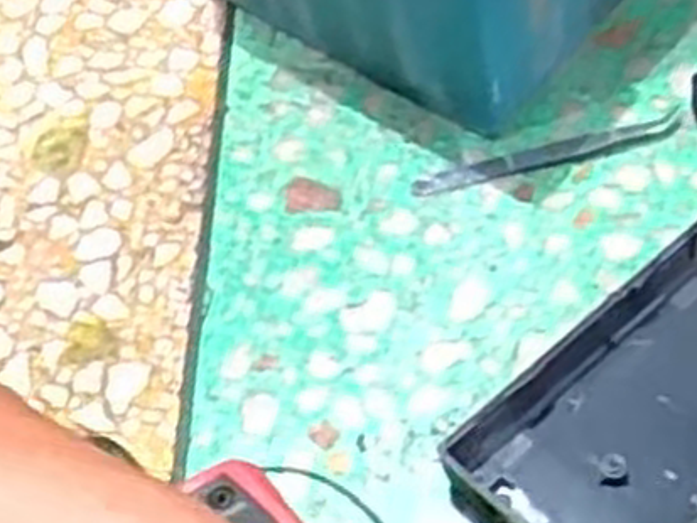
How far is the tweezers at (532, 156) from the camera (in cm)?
55.0
